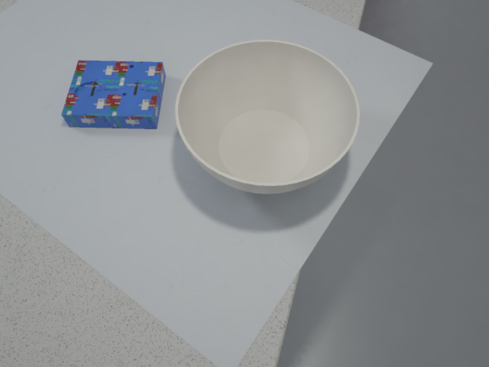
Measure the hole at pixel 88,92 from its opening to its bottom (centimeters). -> 0.3 cm
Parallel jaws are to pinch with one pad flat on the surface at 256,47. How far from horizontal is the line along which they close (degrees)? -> 7 degrees
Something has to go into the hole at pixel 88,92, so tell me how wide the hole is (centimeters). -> 3.2 cm
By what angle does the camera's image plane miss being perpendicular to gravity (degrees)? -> 28 degrees
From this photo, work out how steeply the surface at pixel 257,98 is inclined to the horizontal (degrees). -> 52 degrees
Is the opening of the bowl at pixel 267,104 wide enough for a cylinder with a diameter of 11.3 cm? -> yep
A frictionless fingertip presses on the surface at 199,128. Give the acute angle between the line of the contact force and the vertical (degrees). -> 59 degrees
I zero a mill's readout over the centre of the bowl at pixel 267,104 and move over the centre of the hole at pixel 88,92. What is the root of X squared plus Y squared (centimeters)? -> 20.8 cm
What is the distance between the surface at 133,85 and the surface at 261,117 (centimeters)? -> 15.2 cm
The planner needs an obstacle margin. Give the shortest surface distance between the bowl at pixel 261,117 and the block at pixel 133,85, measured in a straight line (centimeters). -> 5.2 cm
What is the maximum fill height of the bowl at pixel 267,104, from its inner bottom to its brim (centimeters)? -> 6.9 cm
